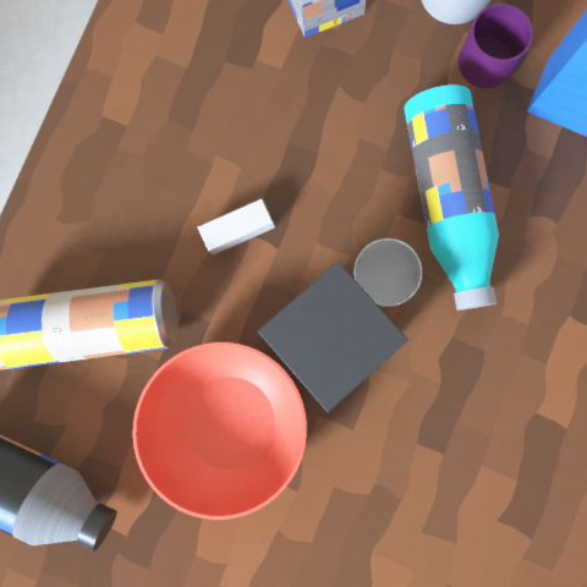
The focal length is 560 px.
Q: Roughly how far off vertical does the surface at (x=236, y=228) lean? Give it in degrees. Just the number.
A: 89
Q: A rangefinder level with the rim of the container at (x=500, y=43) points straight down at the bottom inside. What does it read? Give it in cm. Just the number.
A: 4.2
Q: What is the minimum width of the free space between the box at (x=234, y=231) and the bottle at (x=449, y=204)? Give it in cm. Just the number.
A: 11.9
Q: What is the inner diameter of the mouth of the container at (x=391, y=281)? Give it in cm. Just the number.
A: 5.0
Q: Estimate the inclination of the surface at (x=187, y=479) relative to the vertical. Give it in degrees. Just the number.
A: 44
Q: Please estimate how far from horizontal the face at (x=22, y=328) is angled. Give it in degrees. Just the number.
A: 0
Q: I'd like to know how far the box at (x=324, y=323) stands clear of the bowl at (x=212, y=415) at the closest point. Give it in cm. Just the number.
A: 0.6
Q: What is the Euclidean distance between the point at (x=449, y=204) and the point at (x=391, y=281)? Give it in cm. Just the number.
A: 8.0
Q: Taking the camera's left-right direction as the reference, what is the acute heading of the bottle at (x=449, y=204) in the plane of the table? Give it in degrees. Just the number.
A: 81
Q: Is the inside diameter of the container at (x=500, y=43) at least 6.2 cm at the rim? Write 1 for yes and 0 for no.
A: 0
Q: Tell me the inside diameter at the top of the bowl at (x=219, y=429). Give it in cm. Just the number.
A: 12.0
